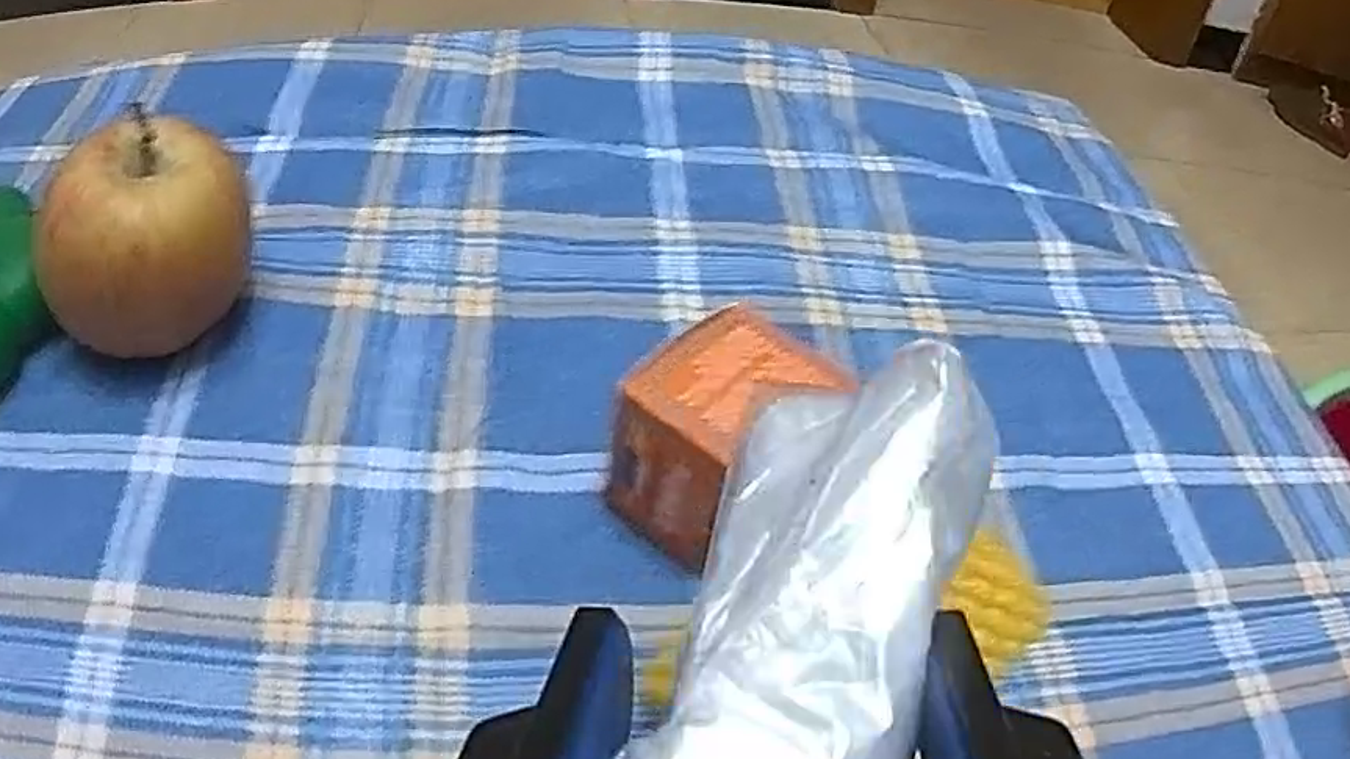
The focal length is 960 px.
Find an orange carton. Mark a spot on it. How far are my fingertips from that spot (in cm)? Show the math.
Where the fingertips would meet: at (779, 640), depth: about 13.1 cm
Orange carton: at (693, 395), depth: about 21.7 cm
Ahead = object depth - fingertip depth = 21.7 - 13.1 = 8.6 cm
Right of the fingertips: about -1.9 cm
Down from the fingertips: about -3.4 cm
Total distance = sqrt(ahead^2 + right^2 + down^2) = sqrt(8.6^2 + (-1.9)^2 + (-3.4)^2) = 9.4 cm
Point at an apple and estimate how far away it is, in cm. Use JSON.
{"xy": [146, 218], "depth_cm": 20.9}
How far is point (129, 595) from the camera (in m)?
0.189
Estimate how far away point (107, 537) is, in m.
0.197
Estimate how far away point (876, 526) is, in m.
0.113
